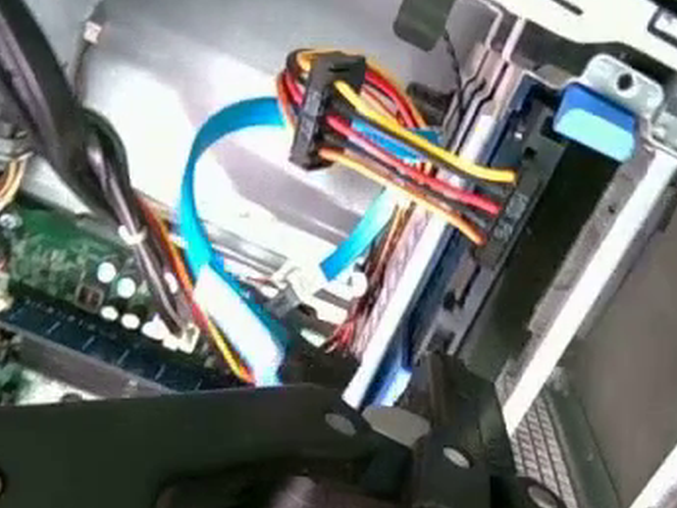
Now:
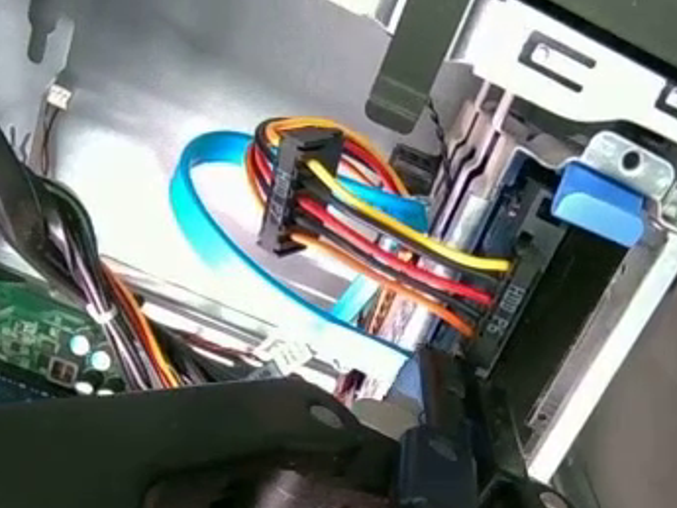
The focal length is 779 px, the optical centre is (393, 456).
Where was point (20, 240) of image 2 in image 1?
[62, 160]
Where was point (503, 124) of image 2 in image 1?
[512, 54]
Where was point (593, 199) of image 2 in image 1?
[591, 115]
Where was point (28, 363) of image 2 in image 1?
[55, 290]
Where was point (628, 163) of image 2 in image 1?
[622, 85]
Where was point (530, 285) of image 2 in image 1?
[533, 195]
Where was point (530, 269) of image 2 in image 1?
[534, 180]
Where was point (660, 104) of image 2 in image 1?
[651, 28]
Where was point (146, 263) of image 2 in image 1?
[168, 196]
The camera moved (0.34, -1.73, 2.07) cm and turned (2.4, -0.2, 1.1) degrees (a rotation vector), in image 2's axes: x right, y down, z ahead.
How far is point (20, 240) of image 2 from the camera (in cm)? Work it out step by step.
Same point in image 1: (62, 160)
Lens distortion: small
Without the rotation = (62, 160) rotated by (-2.4, 0.2, -1.1) degrees = (65, 203)
Parallax in x = 65 − 20 = 45 px
Pixels from centre = 65 − 393 = -328 px
Depth = (focal length × move right − pixels from centre × move ahead) / parallax = (779 × 0.34 − (-328) × 2.07) / 45 = (264.86 − (-678.96)) / 45 = 943.82 / 45 = 21.0 cm
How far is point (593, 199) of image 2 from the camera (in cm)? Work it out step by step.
Same point in image 1: (591, 115)
Lens distortion: small
Without the rotation = (591, 115) rotated by (-2.4, 0.2, -1.1) degrees = (584, 149)
Parallax in y = 149 − 199 = -50 px
Pixels from centre = 149 − 456 = -307 px
Depth = (focal length × move down − pixels from centre × move ahead) / parallax = (779 × (-1.73) − (-307) × 2.07) / (-50) = (-1347.67 − (-635.49)) / (-50) = -712.18 / (-50) = 14.2 cm
